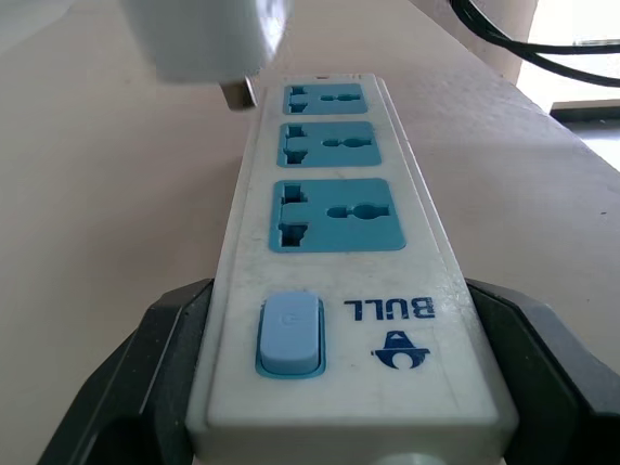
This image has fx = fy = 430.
what depth is the blue switch at
Give it in inches.
approximately 3.0 inches
What does the blue switch measure across in inches?
approximately 0.4 inches
depth of the power strip
Give it in inches.
approximately 2.9 inches
